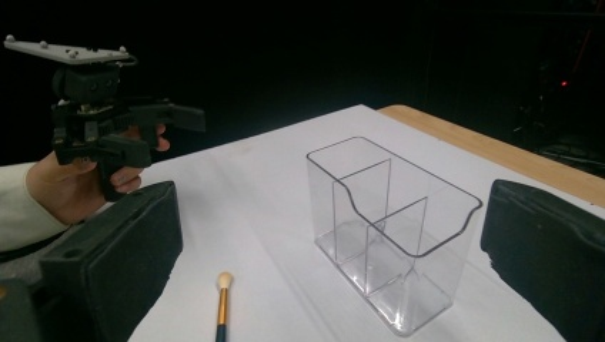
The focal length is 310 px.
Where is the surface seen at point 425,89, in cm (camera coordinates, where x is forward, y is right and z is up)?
(148.5, 59.5, 39.4)

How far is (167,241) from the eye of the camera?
0.083 meters

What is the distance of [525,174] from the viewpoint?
41.8 centimetres

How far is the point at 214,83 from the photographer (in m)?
1.086

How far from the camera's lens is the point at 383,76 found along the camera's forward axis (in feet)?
4.705

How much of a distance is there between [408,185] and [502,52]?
1.434m

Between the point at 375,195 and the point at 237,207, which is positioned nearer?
the point at 375,195

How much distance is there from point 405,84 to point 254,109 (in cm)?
74.8

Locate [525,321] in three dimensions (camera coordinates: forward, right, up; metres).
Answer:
(0.232, 0.169, -0.114)

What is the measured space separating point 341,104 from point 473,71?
645 mm

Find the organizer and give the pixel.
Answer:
(393,228)

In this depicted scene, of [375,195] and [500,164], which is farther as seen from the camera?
[500,164]

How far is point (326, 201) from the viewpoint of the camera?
26.2cm

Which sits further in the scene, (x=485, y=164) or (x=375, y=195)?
(x=485, y=164)

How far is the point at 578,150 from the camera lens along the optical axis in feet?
5.439

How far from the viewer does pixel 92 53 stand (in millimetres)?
305

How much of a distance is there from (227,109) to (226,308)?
0.979 meters

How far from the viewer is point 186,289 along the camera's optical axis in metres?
0.283

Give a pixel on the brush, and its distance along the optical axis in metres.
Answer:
[223,302], 0.260 metres
